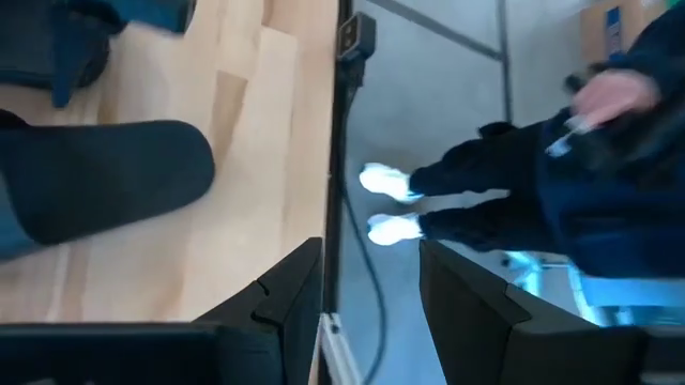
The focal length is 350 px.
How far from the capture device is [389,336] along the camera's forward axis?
1394 mm

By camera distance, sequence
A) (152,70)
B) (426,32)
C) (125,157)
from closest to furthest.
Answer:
(125,157) → (152,70) → (426,32)

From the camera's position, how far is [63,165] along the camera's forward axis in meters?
0.247

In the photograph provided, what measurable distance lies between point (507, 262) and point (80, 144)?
1.791 metres

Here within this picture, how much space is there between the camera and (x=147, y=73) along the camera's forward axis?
1.087ft

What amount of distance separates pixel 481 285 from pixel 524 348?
0.065ft

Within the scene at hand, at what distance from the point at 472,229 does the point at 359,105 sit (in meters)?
0.760

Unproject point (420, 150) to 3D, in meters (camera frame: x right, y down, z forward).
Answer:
(0.358, -0.215, 1.657)

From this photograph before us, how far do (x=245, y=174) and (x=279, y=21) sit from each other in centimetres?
19.1

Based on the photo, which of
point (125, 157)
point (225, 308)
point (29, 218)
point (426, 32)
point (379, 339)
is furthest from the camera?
point (426, 32)

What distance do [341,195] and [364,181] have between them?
1.022 meters

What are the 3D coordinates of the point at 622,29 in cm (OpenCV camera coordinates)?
(192.8, -115.4, 238.5)

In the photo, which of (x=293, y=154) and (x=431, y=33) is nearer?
(x=293, y=154)

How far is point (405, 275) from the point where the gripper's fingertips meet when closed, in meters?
1.419

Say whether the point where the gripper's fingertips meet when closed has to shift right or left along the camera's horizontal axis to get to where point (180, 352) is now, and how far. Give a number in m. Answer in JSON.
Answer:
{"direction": "left", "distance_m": 0.027}

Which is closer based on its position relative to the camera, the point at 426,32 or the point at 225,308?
the point at 225,308

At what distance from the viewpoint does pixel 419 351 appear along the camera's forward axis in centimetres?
145.6

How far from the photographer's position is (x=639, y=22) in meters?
2.307

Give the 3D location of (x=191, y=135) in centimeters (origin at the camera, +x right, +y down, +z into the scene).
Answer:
(-13.9, -5.4, 31.2)

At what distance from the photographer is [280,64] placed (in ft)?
1.322

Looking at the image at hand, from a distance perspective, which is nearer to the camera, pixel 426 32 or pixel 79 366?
pixel 79 366

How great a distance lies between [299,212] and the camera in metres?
0.390

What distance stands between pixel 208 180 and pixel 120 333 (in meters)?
0.310

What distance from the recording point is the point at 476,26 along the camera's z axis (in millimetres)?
2011

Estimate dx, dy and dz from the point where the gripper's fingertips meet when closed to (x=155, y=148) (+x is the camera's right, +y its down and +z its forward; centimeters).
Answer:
(-17.1, -5.9, 18.3)

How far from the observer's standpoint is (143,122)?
0.966 ft

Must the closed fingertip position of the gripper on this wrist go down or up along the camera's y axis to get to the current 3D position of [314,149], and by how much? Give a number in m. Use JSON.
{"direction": "up", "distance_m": 0.074}
